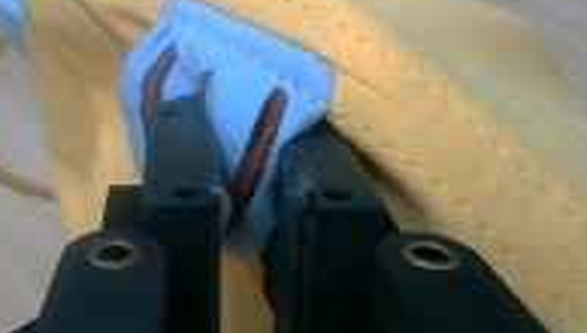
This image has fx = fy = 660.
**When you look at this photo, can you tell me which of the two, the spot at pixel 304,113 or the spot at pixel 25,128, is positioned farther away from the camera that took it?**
spot at pixel 25,128

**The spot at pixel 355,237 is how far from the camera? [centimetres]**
8.0

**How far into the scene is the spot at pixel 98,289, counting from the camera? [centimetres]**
6.4

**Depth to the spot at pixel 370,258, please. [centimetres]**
8.1

